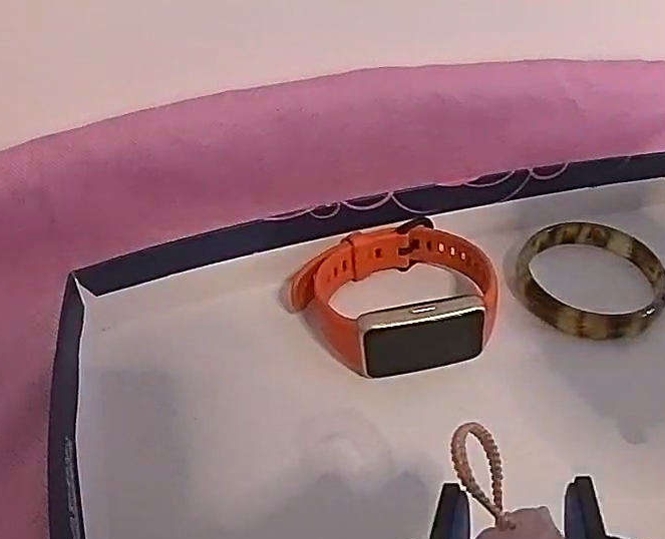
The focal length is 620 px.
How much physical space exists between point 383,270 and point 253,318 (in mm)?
55

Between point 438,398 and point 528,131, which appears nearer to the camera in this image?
point 438,398

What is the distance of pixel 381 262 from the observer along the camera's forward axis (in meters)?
0.242

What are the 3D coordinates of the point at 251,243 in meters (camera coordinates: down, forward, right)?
(-0.010, 0.236, -0.031)

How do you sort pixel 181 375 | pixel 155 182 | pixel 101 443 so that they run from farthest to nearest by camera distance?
pixel 155 182 → pixel 181 375 → pixel 101 443

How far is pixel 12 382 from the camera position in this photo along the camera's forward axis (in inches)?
9.05

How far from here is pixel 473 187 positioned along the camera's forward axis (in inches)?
9.58

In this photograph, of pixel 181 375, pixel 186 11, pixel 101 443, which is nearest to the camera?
pixel 101 443

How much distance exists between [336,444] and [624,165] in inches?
6.97

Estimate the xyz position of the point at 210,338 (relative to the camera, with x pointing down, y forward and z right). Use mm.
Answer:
(24, 226, -46)

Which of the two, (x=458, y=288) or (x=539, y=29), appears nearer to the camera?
(x=458, y=288)

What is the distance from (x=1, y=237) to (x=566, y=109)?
302mm

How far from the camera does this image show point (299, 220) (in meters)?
0.235

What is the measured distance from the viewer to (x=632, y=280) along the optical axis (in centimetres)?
23.2

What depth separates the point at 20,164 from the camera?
0.279 meters

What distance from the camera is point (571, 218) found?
0.259m

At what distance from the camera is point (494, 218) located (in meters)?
0.251

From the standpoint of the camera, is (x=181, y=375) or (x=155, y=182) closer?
(x=181, y=375)

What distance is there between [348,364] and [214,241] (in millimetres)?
70

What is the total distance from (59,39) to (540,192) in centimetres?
23.7

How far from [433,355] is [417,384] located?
1.1 cm

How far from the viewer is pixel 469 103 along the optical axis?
30.1cm

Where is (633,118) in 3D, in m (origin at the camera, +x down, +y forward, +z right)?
(-0.090, 0.314, 0.165)
